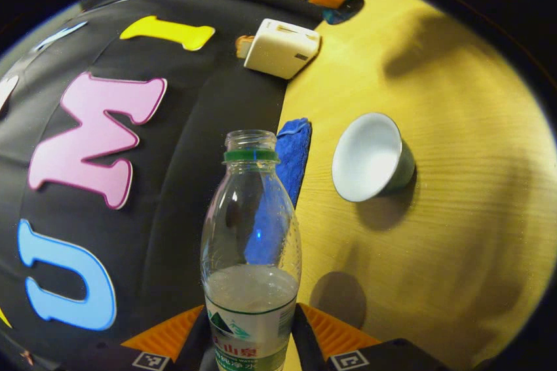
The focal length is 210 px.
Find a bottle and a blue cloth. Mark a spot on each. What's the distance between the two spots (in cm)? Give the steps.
Bottle: pixel (249, 235), depth ≈ 10.1 cm
Blue cloth: pixel (295, 132), depth ≈ 40.0 cm
Difference across the image ≈ 21.6 cm
Depth difference = 40.0 - 10.1 = 29.9 cm
Straight-line distance = sqrt(difference across the image^2 + depth difference^2) = sqrt(21.6^2 + 29.9^2) = 36.9 cm
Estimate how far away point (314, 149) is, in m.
0.339
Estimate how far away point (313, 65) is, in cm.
42.4
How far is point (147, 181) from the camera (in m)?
0.458
